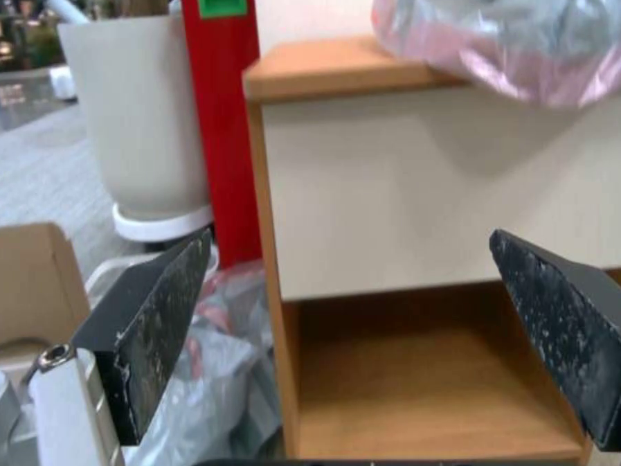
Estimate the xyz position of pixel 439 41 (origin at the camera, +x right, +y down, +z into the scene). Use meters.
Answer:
(0.096, -0.107, 0.248)

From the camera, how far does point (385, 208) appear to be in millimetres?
310

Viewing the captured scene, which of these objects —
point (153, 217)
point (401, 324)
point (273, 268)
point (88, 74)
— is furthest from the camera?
point (153, 217)

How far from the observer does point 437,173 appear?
29.8 cm

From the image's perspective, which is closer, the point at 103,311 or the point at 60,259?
the point at 103,311

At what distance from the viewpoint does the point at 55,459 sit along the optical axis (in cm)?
5.7

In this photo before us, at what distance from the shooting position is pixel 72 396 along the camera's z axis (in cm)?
6.5

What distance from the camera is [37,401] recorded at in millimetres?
65

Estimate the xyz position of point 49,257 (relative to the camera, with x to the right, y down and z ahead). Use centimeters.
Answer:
(-52.2, 3.6, 68.8)

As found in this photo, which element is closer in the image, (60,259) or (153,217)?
(60,259)

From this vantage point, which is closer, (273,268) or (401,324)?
(273,268)

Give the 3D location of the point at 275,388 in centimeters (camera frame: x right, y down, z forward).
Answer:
(-5.4, 18.4, 53.8)

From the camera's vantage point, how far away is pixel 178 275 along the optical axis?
0.338ft

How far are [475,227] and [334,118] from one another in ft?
0.517

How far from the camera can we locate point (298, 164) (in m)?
0.294

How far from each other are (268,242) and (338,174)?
0.271 feet

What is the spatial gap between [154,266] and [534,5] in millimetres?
264

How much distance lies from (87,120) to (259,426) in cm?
76.5

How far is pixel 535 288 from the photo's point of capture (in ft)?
0.318

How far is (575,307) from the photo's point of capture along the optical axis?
0.082m

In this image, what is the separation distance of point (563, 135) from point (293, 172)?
235 millimetres

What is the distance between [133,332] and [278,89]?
0.205m

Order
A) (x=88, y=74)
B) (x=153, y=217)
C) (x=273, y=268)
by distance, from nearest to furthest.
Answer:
(x=273, y=268), (x=88, y=74), (x=153, y=217)
